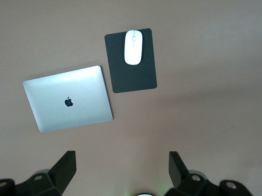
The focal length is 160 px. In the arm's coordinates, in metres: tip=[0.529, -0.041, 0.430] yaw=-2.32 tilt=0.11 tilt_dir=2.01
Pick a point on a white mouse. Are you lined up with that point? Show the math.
White mouse: at (133, 46)
Going straight down, the gripper lands at: (134, 94)
Offset right in the picture ≈ 0.000 m
Offset up in the picture ≈ 0.166 m
Picture right, in the arm's axes = (cos(yaw), sin(yaw)) = (cos(-2.32), sin(-2.32)) = (-0.681, -0.732)
Picture up, in the arm's axes = (-sin(yaw), cos(yaw)) = (0.732, -0.681)
Move = offset right × picture right + offset up × picture up = 0.000 × (-0.681, -0.732) + 0.166 × (0.732, -0.681) = (0.122, -0.113) m
Target = tip + move = (0.529, -0.041) + (0.122, -0.113) = (0.651, -0.154) m
Distance to move = √(0.122² + (-0.113)²) = 0.166 m
Lined up (within 0.02 m)? 0.166 ≥ 0.02, so no
